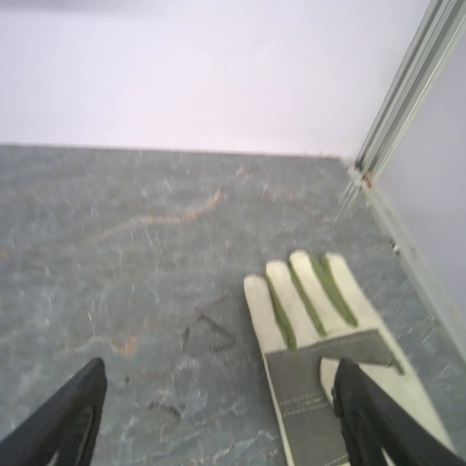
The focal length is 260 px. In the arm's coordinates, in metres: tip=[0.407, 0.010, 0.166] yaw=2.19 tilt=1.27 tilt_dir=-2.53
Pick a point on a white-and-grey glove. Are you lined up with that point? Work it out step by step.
White-and-grey glove: pixel (308, 307)
Going straight down, the gripper lands at: (208, 451)
Offset right in the image ≈ 0.098 m
Offset up in the image ≈ 0.108 m
Image right, in the arm's axes = (cos(yaw), sin(yaw)) = (cos(2.19), sin(2.19)) = (-0.580, 0.814)
Image up, in the arm's axes = (-sin(yaw), cos(yaw)) = (-0.814, -0.580)
Move = offset right · image right + offset up · image up = 0.098 · (-0.580, 0.814) + 0.108 · (-0.814, -0.580) = (-0.145, 0.017) m
Target = tip + move = (0.407, 0.010) + (-0.145, 0.017) = (0.262, 0.027) m
Distance to move = √((-0.145)² + 0.017²) = 0.146 m
Lined up (within 0.02 m)? 0.146 ≥ 0.02, so no
